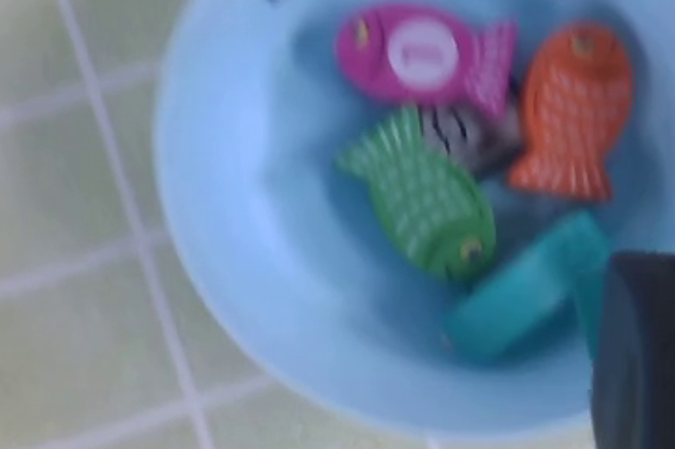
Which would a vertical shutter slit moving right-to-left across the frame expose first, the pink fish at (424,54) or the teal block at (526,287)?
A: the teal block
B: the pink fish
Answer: A
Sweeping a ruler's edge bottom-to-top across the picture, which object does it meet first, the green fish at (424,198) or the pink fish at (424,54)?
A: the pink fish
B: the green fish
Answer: B
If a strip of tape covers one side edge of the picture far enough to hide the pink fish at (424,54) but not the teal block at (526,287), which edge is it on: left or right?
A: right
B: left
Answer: B
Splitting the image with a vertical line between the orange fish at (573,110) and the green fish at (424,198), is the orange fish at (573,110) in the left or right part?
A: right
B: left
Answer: A
